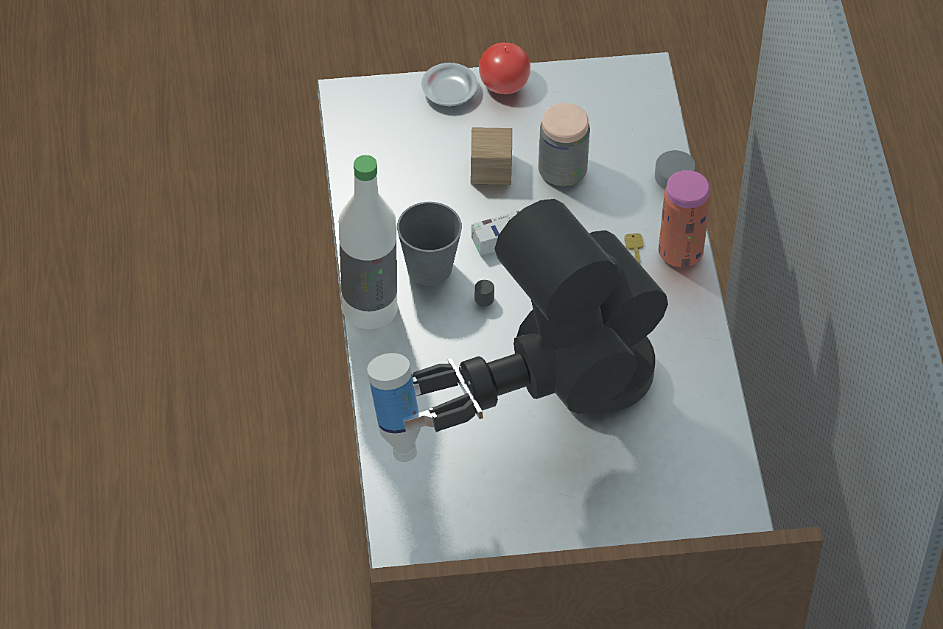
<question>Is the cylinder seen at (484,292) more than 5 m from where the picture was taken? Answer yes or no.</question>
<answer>No.</answer>
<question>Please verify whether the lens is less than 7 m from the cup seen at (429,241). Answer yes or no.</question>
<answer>Yes.</answer>
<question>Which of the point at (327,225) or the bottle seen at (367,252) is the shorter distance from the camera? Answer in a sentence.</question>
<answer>The point at (327,225) and the bottle seen at (367,252) differ in depth, and the closer of them is the bottle seen at (367,252).</answer>
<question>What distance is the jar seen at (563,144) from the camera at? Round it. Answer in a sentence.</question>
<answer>The z-distance from the camera to the jar seen at (563,144) is 3.7 m.</answer>
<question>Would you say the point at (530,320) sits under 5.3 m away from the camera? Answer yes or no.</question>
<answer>Yes.</answer>
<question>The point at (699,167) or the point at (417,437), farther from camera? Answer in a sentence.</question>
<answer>Looking at the point at (699,167) and the point at (417,437), the one further back is the point at (699,167).</answer>
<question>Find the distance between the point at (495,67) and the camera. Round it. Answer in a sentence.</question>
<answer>Along the camera's viewing axis, the point at (495,67) is 3.8 m out.</answer>
